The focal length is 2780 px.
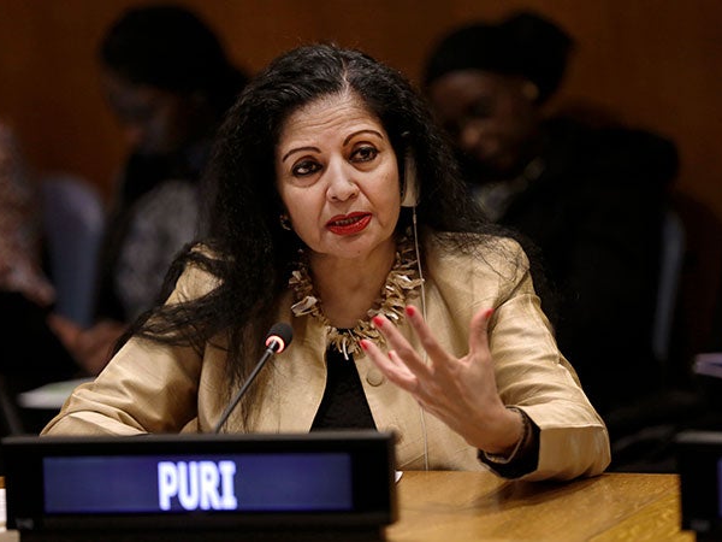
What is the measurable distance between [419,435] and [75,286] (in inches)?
234

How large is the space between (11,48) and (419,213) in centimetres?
687

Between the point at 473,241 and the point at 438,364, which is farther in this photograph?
the point at 473,241

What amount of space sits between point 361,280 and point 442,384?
4.00ft

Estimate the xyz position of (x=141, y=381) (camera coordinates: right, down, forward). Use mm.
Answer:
(-408, 205, 5158)

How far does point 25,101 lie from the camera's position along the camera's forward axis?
1208 centimetres

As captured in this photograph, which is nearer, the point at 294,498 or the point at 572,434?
the point at 294,498

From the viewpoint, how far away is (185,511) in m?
3.81

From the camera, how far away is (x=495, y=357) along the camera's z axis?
4984 millimetres

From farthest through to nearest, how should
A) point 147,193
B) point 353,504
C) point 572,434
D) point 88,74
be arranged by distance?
point 88,74 > point 147,193 > point 572,434 > point 353,504

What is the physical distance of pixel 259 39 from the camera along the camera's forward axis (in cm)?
1113

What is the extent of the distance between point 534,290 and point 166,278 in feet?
2.49

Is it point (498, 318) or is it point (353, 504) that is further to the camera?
point (498, 318)

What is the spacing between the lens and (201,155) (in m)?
9.68

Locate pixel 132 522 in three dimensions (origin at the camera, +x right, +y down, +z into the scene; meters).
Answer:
(-0.31, 0.35, 3.83)

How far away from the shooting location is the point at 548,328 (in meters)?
5.12

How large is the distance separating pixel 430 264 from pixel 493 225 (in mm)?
229

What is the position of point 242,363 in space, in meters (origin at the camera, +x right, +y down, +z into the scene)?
(-0.22, 0.17, 5.20)

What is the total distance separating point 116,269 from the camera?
9855mm

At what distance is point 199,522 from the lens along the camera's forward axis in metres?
3.82

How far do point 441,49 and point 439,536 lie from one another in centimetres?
556

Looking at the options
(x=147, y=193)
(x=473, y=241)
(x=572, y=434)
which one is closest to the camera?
(x=572, y=434)

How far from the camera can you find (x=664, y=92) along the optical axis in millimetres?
9738
